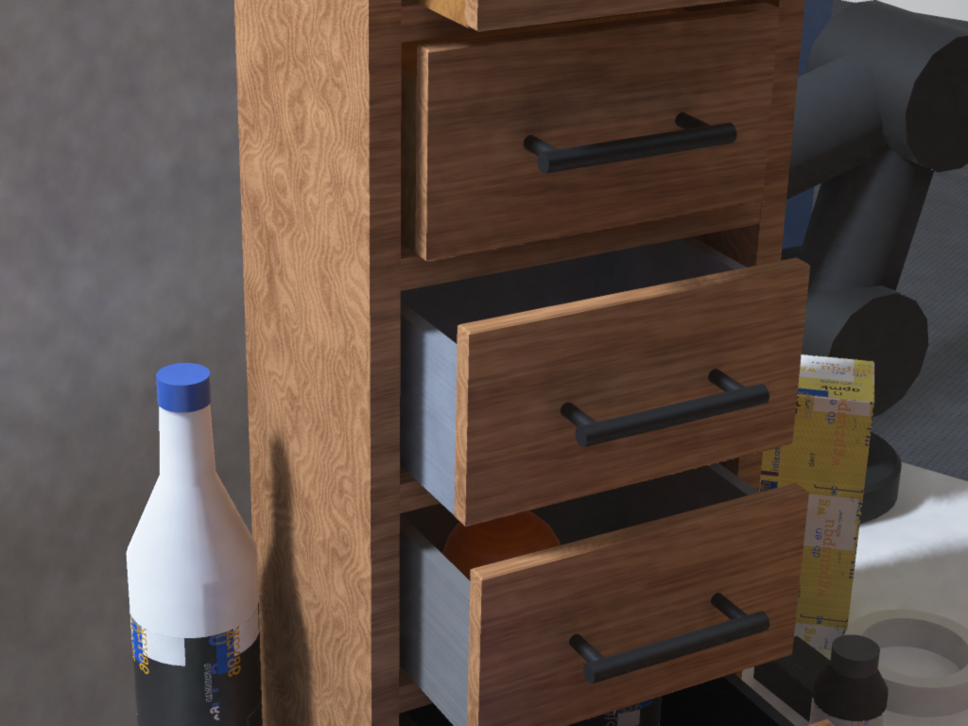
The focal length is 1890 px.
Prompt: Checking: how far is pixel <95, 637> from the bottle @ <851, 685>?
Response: Roughly 2.2 ft

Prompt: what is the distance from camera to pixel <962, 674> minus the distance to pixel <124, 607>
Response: Roughly -1.0 ft

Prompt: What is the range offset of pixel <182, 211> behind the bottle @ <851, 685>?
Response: Roughly 1.1 ft

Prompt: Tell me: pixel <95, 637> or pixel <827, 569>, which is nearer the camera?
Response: Pixel <827, 569>

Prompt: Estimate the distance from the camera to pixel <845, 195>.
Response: Roughly 4.8 ft

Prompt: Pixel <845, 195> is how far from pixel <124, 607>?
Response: Roughly 2.3 ft

